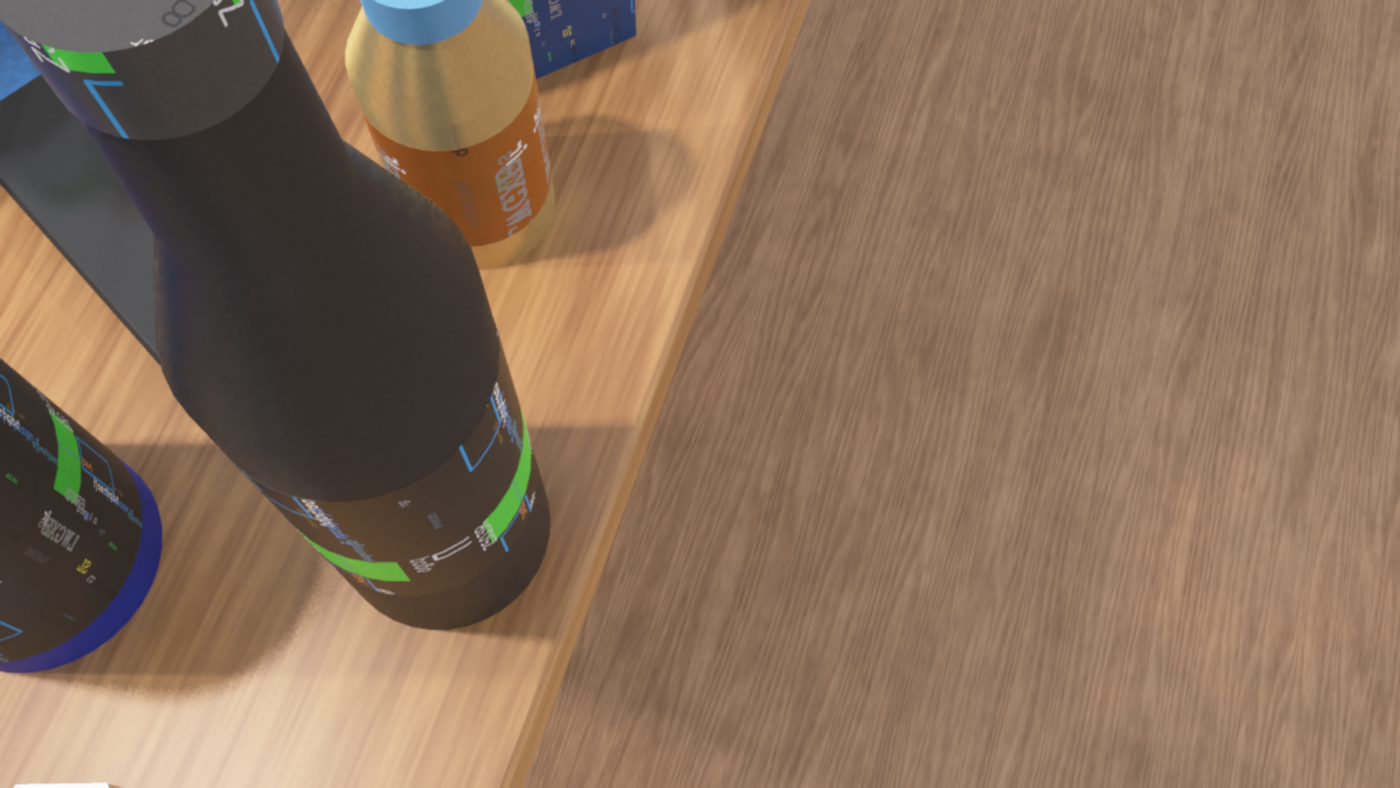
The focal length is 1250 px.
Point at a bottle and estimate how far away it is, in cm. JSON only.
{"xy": [308, 302], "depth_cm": 19.5}
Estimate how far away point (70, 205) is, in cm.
38.7
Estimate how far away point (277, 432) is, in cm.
21.4
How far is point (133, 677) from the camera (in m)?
0.340
